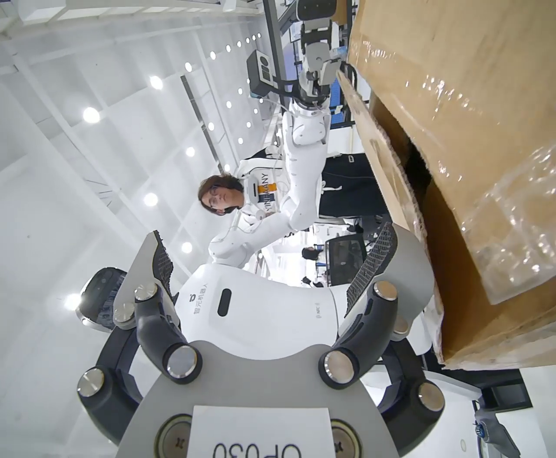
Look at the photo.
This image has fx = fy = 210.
[request] Estimate the real-world distance between the spot at pixel (x=215, y=250) and the spot at pixel (x=310, y=149).
Options: 0.430 meters | 0.274 meters
[reply] 0.430 meters
[request] Depth of the spot at pixel (x=250, y=79) from the viewer?
Options: 0.086 meters | 0.357 meters | 0.175 meters
[reply] 0.357 meters
[request] Of the spot at pixel (x=310, y=149) and the spot at pixel (x=215, y=250), which has the smaller depth?
Options: the spot at pixel (x=215, y=250) | the spot at pixel (x=310, y=149)
[reply] the spot at pixel (x=310, y=149)
[request] How do the spot at pixel (x=308, y=310) and the spot at pixel (x=297, y=102) compare, which is closer to the camera?
Options: the spot at pixel (x=308, y=310) | the spot at pixel (x=297, y=102)
[reply] the spot at pixel (x=297, y=102)
